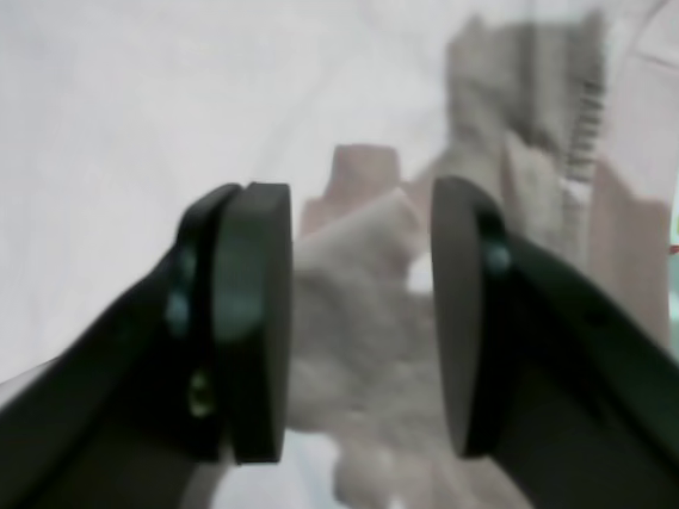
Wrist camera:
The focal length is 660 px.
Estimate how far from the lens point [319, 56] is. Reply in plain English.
About 20.1 centimetres.
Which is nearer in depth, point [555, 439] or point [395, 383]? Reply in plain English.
Going with point [555, 439].
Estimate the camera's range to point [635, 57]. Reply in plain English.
It's roughly 18.6 centimetres from the lens.
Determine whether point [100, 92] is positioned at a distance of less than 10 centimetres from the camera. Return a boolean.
false
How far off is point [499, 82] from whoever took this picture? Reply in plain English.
Around 19.5 centimetres.
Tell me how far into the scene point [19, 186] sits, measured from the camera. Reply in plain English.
Point [19, 186] sits about 20.7 centimetres away.
